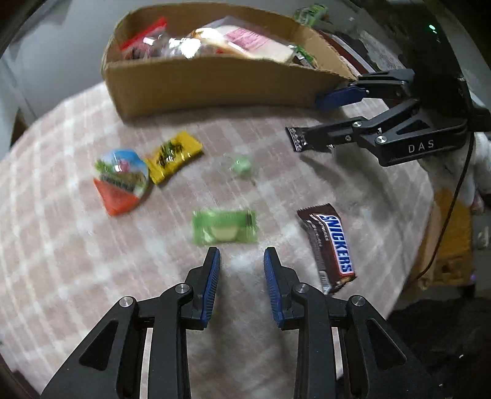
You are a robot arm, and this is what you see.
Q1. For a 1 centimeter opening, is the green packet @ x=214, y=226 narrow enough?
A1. No.

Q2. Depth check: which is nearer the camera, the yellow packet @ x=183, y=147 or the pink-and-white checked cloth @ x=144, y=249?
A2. The pink-and-white checked cloth.

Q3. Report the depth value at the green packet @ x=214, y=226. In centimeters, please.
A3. 12.1 centimeters.

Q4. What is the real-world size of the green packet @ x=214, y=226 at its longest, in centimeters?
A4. 4.3 centimeters.

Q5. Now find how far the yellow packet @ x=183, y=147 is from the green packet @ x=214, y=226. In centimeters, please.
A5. 6.2 centimeters.

